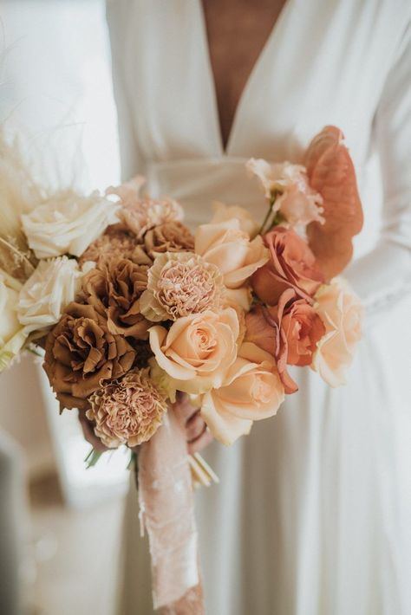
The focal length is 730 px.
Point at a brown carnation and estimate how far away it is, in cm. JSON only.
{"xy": [83, 355], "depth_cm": 58.0}
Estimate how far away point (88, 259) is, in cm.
62.9
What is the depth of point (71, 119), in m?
0.673
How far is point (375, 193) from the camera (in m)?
0.839
